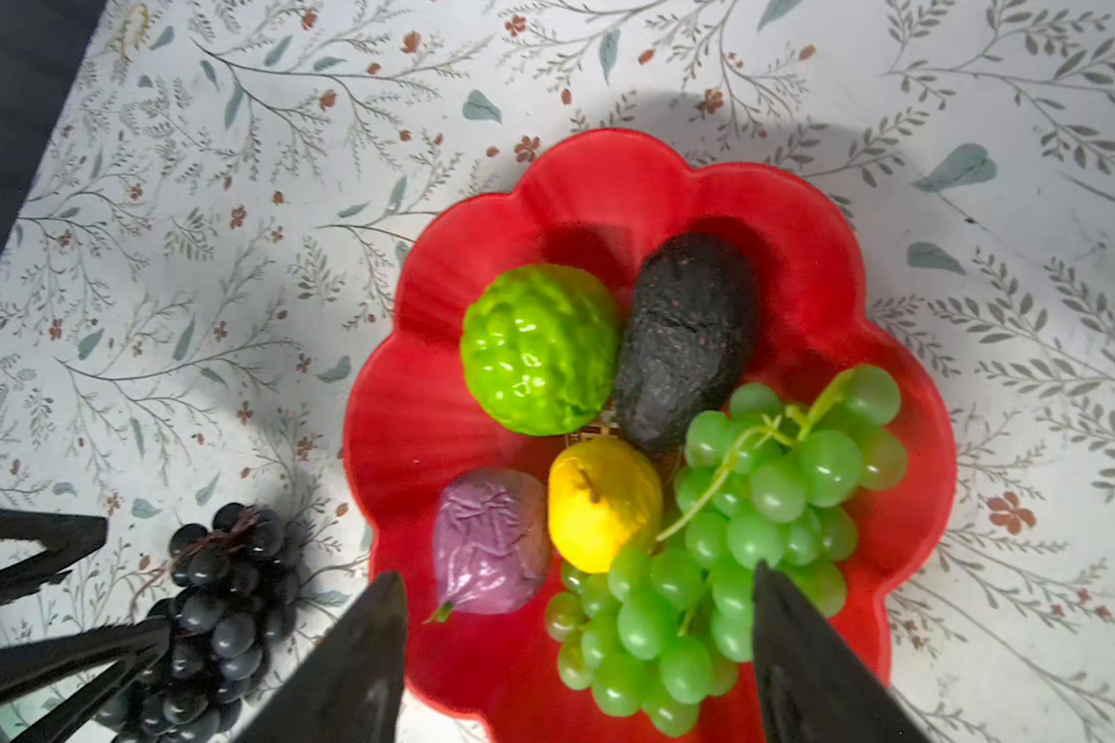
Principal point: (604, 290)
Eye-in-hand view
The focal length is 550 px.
What are the camera-frame x, y, z coordinates of the avocado, in centimeters? The axes are x right, y down, z forward. -> 4.1, 1.6, 21.5
